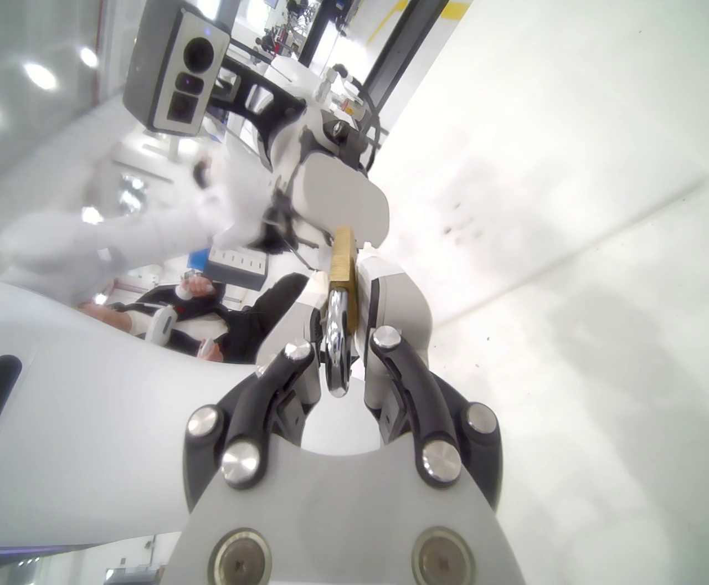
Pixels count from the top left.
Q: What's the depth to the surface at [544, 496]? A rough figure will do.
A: 0.19 meters.
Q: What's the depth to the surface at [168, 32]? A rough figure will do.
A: 0.12 meters.
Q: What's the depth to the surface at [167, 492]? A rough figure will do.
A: 0.26 meters.
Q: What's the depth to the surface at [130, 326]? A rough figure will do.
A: 0.96 meters.
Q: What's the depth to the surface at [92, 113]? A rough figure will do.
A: 3.81 meters.
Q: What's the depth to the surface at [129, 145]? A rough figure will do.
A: 4.15 meters.
